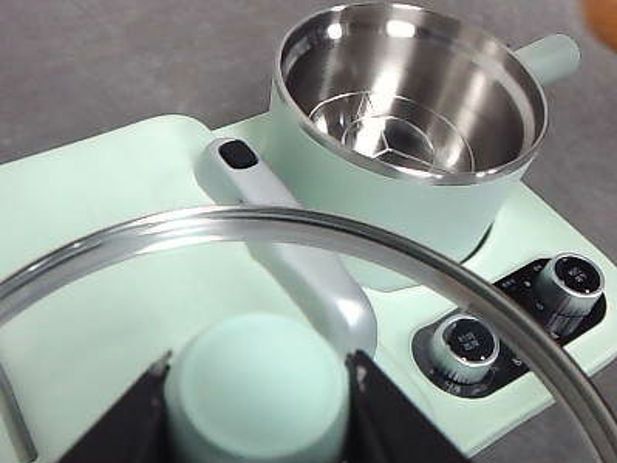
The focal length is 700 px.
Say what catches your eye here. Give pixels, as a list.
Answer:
- lid [64, 288]

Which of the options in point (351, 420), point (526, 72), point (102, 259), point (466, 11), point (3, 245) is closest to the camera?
point (351, 420)

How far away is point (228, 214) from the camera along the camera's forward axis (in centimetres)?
19.1

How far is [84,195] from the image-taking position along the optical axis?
376mm

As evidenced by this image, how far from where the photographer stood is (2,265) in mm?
340

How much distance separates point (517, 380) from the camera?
0.379 metres

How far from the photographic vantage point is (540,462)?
0.420 meters

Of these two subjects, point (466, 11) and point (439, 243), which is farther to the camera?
point (466, 11)

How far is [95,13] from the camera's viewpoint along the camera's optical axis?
63.0 cm

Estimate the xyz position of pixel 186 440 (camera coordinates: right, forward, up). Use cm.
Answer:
(-1.8, 10.5, -3.1)

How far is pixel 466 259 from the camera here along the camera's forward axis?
43.6cm

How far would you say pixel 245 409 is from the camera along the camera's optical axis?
0.348 feet

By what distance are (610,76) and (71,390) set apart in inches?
23.48

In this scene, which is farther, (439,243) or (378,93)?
(378,93)

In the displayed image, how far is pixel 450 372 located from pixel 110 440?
292mm

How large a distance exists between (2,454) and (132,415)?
0.768 feet

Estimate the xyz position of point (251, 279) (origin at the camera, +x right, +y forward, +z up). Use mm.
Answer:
(-29, 355, -24)

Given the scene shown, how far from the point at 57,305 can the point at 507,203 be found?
0.293 metres
